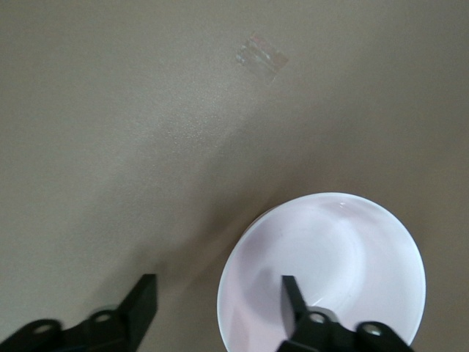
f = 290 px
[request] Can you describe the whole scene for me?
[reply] A smooth, pale round bowl sits on a plain beige-grey surface, with two black gripper fingers coming in from the bottom edge. A small clear patch that looks like tape is stuck to the surface farther up, and soft shadows fall across the middle.
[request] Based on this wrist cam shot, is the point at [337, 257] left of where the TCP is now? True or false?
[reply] false
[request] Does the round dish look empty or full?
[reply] It looks empty.
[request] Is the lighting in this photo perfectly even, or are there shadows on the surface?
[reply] There are soft shadows.
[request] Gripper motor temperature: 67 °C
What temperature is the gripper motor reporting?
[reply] 67 °C
